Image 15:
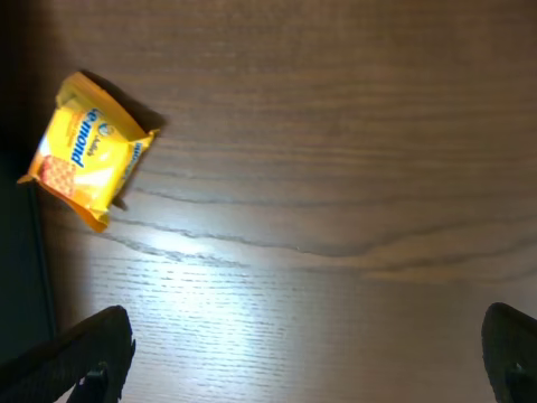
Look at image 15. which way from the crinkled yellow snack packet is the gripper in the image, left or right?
right

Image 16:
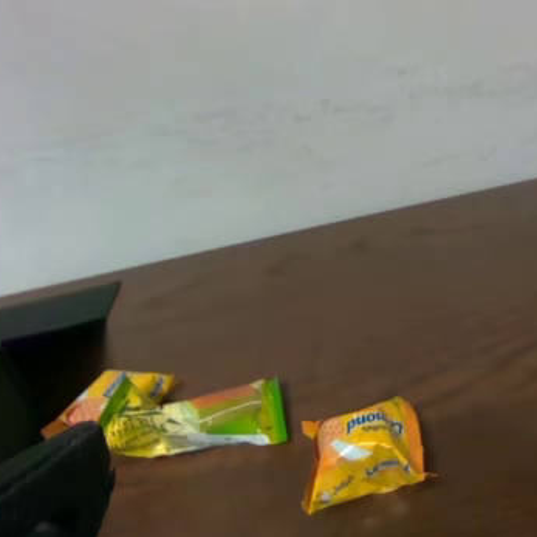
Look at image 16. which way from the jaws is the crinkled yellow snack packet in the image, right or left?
right

